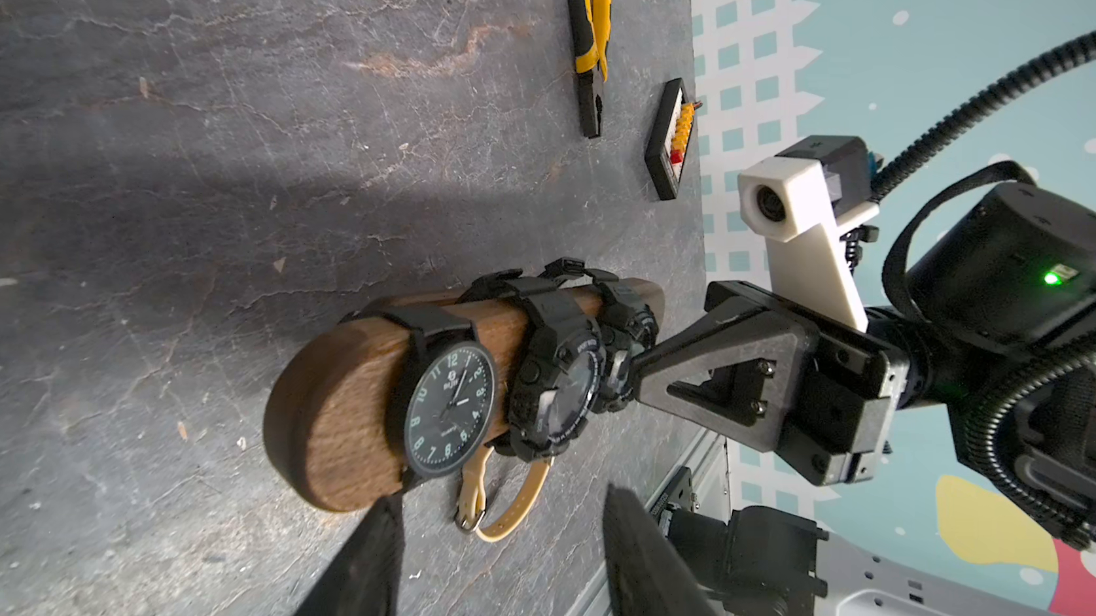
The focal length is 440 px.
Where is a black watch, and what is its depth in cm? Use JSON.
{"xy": [441, 409], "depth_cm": 13.2}
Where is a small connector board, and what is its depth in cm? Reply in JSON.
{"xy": [676, 112], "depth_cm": 54.2}
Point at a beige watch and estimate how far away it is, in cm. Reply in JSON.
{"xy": [472, 499], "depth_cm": 24.9}
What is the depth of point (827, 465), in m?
0.208
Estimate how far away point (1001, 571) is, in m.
0.543
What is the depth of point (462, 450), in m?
0.142
